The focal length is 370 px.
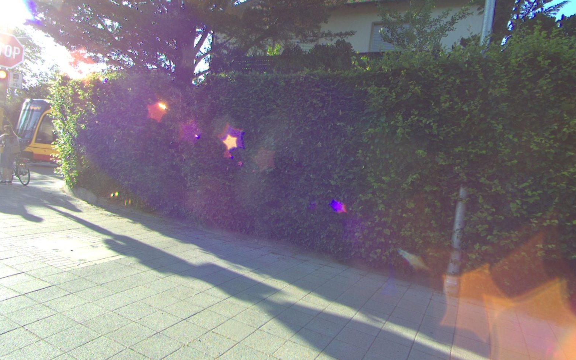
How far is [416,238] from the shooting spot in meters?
5.09

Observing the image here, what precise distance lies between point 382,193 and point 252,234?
2385mm

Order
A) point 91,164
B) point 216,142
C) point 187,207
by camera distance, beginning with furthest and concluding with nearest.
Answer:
1. point 91,164
2. point 187,207
3. point 216,142

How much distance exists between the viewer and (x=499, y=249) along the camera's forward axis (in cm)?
468

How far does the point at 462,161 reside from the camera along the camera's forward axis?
4855 millimetres

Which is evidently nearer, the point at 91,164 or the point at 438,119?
the point at 438,119

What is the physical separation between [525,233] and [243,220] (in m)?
4.16

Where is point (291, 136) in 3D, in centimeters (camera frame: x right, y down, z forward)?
(5, -67, 584)

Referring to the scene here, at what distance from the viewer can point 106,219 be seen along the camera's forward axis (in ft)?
22.8

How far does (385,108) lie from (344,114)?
61 cm

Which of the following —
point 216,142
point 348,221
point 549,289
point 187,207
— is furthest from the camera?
point 187,207

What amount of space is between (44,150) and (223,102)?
53.6ft

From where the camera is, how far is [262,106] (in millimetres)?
6084

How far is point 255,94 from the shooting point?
20.1 feet

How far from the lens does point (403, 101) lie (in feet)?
16.5

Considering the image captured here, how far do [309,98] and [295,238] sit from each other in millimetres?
2198

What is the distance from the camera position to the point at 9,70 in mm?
9639

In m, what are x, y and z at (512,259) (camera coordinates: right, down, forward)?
(2.76, 0.95, 4.67)

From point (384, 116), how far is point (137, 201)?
5.36 meters

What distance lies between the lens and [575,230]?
4324mm

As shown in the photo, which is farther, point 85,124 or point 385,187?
point 85,124

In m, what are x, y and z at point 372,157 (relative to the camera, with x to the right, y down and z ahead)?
(1.22, -0.31, 5.36)

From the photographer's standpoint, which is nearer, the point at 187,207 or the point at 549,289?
the point at 549,289
